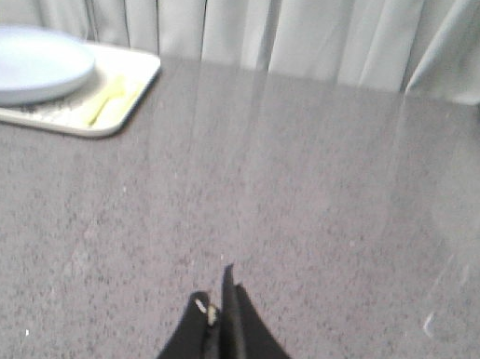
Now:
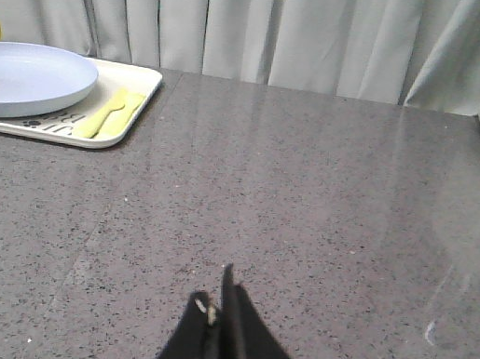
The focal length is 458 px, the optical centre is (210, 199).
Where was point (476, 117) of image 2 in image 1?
[478, 106]
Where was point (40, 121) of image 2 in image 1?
[37, 108]
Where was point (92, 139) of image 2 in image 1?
[90, 127]
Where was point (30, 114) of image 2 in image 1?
[27, 101]
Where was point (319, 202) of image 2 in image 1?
[319, 192]
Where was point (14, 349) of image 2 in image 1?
[12, 341]
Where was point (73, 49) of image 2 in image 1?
[70, 33]
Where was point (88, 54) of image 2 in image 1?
[85, 38]
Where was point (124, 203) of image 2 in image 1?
[122, 192]
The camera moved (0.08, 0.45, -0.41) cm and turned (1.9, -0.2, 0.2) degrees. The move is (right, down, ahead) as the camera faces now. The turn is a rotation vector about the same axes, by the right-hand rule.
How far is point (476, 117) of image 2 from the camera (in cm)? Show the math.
Same point in image 1: (478, 106)
Lens distortion: small
Corrected for the turn = (478, 106) rotated by (-1.9, 0.2, -0.2) degrees = (478, 121)
Parallax in y = 121 - 117 = 4 px, too small to triangulate
Depth ≈ 75.3 cm
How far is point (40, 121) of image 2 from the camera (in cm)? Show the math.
Same point in image 1: (37, 108)
Lens distortion: small
Corrected for the turn = (37, 108) rotated by (-1.9, 0.2, -0.2) degrees = (40, 124)
Parallax in y = 124 - 121 = 3 px, too small to triangulate
Depth ≈ 54.3 cm
